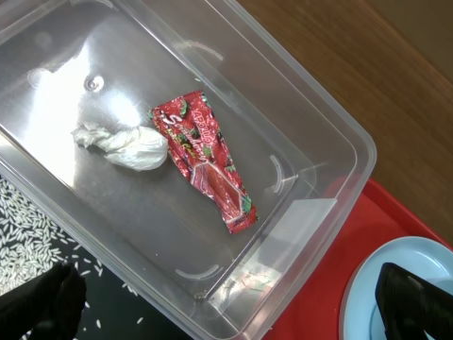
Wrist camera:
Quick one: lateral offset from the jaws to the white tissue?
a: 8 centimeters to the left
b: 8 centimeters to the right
a
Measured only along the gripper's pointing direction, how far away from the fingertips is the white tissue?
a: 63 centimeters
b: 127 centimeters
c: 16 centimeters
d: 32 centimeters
c
